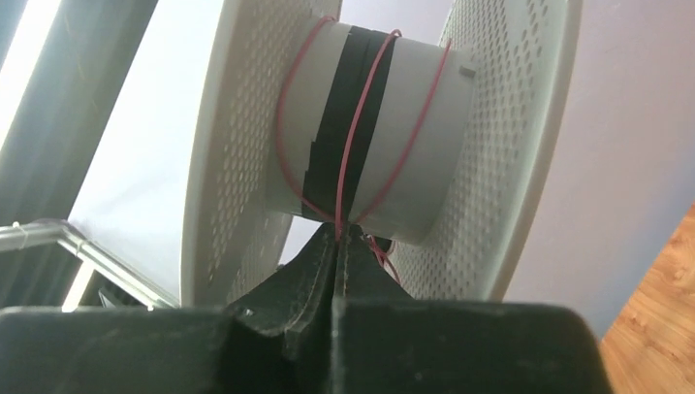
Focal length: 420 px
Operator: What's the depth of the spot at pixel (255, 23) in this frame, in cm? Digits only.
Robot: 11
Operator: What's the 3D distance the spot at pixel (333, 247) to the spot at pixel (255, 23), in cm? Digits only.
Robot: 6
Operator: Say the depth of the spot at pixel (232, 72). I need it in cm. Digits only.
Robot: 10
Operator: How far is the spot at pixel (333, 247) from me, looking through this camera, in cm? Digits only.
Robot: 12
